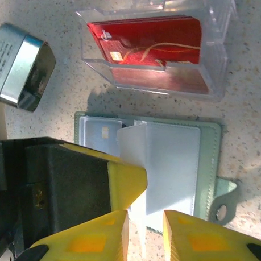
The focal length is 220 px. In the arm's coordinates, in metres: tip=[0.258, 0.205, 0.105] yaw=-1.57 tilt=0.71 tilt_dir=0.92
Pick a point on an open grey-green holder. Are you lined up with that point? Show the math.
Open grey-green holder: pixel (210, 165)
Spot straight below the gripper: (212, 179)
Gap right in the picture ≈ -0.001 m
Gap up in the picture ≈ 0.010 m
Picture right, in the arm's axes = (cos(yaw), sin(yaw)) = (cos(-1.57), sin(-1.57)) = (0.001, -1.000)
Picture up, in the arm's axes = (-sin(yaw), cos(yaw)) = (1.000, 0.001)
Move = gap right * picture right + gap up * picture up = -0.001 * (0.001, -1.000) + 0.010 * (1.000, 0.001) = (0.010, 0.001) m
New position = tip + move = (0.258, 0.205) + (0.010, 0.001) = (0.268, 0.206) m
Distance to move = sqrt(0.010^2 + 0.001^2) = 0.010 m
Lined up (within 0.02 m)? 0.010 < 0.02, so yes
